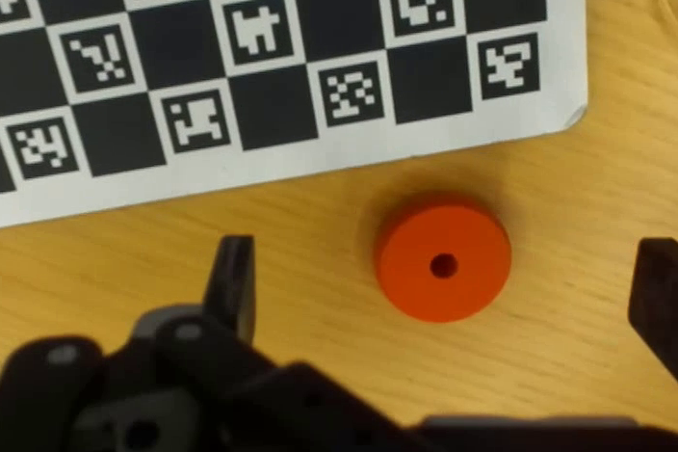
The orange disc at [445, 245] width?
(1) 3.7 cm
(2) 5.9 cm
(1) 3.7 cm
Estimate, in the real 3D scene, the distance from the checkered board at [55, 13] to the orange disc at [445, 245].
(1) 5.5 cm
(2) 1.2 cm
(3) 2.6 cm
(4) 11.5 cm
(4) 11.5 cm
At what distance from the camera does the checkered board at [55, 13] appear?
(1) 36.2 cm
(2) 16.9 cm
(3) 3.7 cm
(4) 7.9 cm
(2) 16.9 cm
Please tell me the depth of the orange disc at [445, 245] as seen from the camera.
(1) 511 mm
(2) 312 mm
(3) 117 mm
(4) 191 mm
(4) 191 mm
